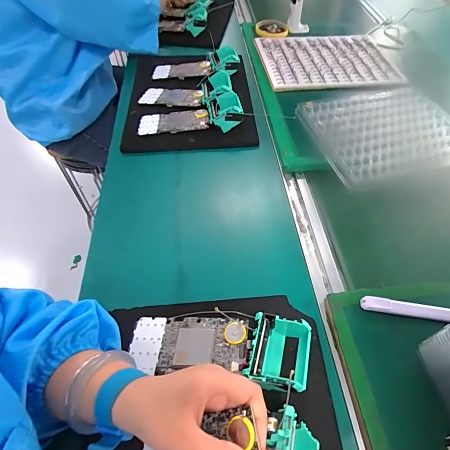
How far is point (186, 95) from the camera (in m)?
0.629
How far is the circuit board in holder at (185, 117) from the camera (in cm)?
58.8
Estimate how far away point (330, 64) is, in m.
0.765
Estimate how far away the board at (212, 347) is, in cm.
34.3
